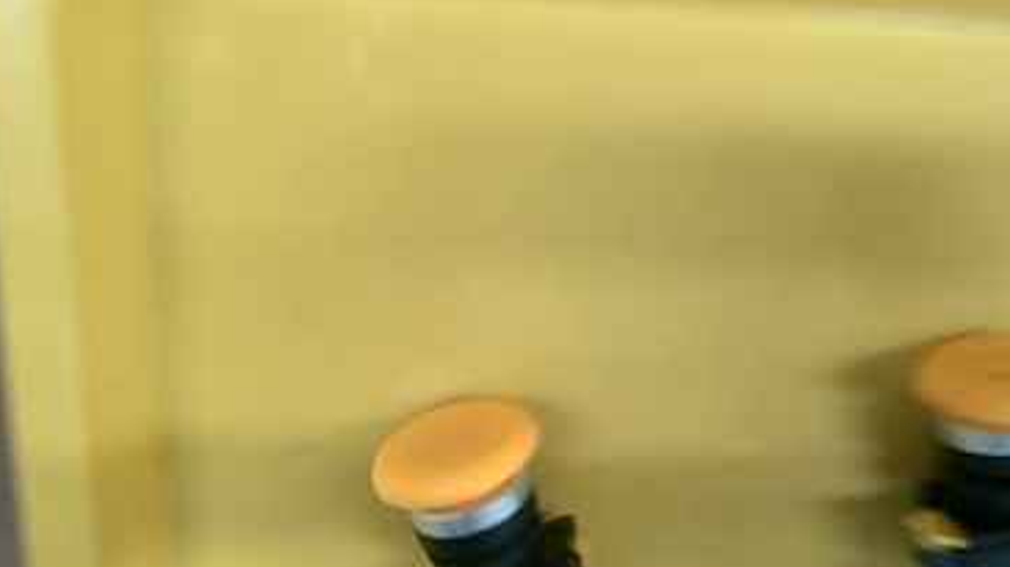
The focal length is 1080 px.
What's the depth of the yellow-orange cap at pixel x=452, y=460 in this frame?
24.2 cm
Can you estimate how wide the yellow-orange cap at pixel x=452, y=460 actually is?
4.0 cm
